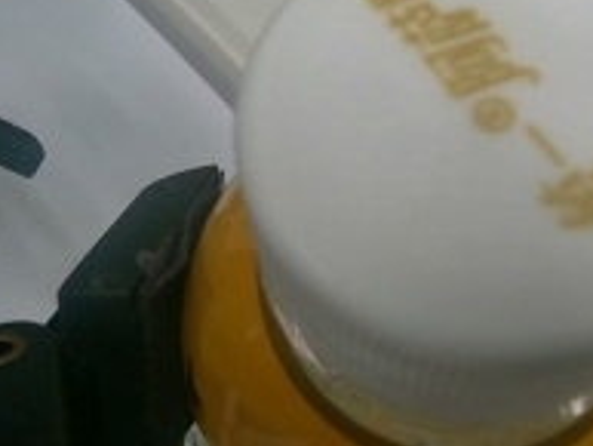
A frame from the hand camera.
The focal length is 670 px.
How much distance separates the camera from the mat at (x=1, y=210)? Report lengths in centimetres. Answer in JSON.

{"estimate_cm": 37.2}

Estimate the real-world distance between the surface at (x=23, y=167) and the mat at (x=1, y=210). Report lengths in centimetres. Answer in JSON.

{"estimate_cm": 7.2}

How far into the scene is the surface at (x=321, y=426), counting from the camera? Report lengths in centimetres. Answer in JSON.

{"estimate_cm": 6.5}

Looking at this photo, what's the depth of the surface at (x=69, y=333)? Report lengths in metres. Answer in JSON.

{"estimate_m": 0.072}

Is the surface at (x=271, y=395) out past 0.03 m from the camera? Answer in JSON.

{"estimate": true}

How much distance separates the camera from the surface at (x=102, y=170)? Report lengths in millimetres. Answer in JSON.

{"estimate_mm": 376}

